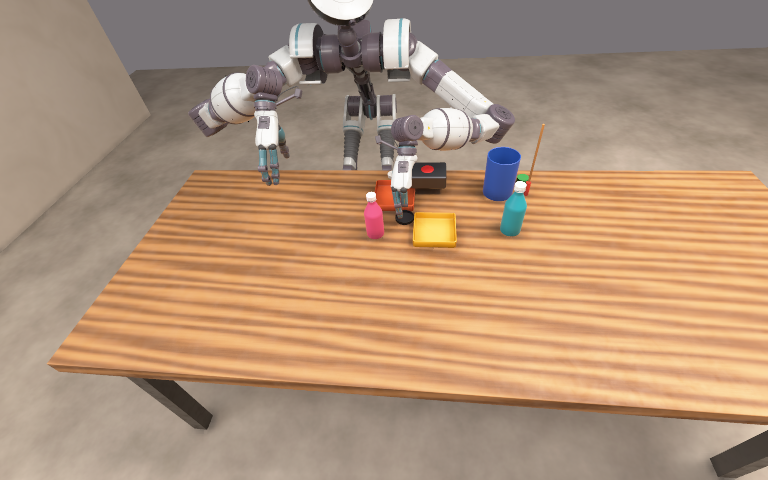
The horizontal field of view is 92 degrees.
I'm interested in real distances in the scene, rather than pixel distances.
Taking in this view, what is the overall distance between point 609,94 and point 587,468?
10.555 ft

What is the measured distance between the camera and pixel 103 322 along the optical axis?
1100 millimetres

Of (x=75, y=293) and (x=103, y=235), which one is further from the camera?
(x=103, y=235)

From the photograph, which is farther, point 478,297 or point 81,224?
point 81,224

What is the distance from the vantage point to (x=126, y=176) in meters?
3.010

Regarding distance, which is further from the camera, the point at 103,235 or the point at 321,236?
the point at 103,235

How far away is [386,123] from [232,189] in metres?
0.863

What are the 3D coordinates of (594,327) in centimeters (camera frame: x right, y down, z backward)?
(55.3, 23.0, -97.5)

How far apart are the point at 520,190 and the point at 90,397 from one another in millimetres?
2073

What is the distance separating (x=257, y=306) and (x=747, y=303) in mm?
1350

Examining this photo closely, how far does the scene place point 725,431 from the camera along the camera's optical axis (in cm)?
144.5

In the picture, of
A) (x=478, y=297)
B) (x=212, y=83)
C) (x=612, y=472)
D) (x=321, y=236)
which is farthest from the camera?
(x=212, y=83)

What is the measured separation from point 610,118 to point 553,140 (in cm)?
61.8

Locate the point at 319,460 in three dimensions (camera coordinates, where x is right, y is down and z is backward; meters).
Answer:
(-0.256, 0.877, -1.477)

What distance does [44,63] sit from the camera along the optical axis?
2725mm

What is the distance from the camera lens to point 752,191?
1289mm

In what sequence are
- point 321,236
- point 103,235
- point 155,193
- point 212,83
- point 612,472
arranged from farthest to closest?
point 212,83
point 155,193
point 103,235
point 612,472
point 321,236

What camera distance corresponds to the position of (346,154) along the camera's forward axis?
1958 millimetres

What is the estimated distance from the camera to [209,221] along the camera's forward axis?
1.386 meters

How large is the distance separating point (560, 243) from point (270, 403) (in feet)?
4.478

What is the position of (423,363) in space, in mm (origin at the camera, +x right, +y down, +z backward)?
(100, 313, -941)

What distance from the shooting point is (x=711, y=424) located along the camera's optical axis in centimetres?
146.6

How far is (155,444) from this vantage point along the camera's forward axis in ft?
5.129
